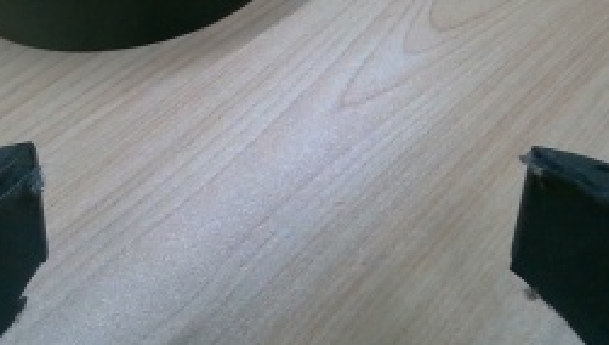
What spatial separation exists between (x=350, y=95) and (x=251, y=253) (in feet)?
0.194

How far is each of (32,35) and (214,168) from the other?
8.2 centimetres

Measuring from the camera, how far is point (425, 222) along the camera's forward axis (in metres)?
0.142

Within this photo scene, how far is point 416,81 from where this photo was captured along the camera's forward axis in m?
0.167

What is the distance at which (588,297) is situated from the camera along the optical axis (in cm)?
8.6

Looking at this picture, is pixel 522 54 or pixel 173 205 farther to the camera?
pixel 522 54

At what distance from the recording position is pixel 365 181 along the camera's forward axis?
14.8 centimetres

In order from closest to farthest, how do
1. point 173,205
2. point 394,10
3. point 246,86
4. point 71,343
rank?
1. point 71,343
2. point 173,205
3. point 246,86
4. point 394,10

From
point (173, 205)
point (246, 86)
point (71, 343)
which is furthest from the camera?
point (246, 86)

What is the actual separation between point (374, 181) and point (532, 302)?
4.6 centimetres

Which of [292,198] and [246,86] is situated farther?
[246,86]

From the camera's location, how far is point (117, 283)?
5.07 inches

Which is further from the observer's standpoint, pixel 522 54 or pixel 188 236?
pixel 522 54

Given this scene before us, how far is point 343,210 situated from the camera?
0.468 ft

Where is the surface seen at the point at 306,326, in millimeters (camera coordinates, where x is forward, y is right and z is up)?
(126, 0, -36)

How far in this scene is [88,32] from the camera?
16.2 centimetres

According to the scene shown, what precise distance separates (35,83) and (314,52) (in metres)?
0.093

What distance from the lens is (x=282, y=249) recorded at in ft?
0.447

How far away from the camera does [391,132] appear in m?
0.157

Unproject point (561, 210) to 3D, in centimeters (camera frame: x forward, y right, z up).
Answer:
(8.9, 3.9, -0.6)

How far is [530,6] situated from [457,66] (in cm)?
4.0

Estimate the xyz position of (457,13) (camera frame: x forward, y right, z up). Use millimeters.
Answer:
(184, 51, 54)

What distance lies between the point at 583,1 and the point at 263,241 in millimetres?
139
